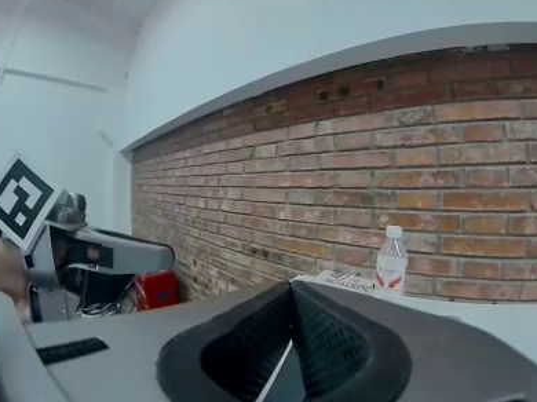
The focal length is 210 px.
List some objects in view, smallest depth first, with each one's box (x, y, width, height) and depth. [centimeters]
1. clear plastic bottle: [375, 226, 33, 70], 36.7 cm
2. red box: [135, 270, 44, 41], 102.7 cm

